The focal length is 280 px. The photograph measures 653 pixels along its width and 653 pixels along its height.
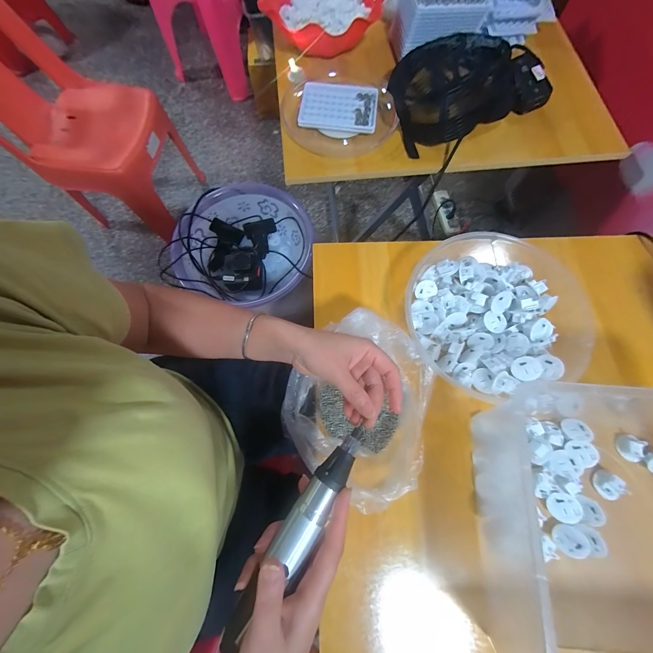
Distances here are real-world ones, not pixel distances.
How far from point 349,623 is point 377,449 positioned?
19.6 cm

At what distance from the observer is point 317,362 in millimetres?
288

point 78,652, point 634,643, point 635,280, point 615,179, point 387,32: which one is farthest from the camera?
point 615,179

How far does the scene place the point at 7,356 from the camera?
0.167 m

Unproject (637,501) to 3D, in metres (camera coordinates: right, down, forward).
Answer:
(0.420, 0.236, 0.381)

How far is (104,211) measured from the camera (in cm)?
135.9

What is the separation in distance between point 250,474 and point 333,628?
0.271 metres

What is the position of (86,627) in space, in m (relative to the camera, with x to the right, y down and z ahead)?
(-0.149, 0.187, 0.175)

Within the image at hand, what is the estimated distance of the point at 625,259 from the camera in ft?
1.625

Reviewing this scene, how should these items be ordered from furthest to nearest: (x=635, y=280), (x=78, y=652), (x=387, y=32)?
(x=387, y=32) > (x=635, y=280) > (x=78, y=652)

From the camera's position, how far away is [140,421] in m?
0.209

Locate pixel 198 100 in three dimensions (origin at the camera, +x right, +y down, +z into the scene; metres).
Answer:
(-0.687, -1.214, 1.517)

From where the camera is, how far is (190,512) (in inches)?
8.96

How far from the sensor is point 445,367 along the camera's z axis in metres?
0.389

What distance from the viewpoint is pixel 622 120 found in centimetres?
88.0

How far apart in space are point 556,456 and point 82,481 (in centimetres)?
50.1

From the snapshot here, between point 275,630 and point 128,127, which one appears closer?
point 275,630

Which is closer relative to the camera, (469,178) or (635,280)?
(635,280)

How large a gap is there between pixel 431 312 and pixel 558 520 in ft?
0.990

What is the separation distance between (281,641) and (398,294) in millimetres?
399

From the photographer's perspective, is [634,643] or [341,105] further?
[341,105]

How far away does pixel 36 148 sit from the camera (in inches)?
40.97

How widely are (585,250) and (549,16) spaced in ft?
1.915
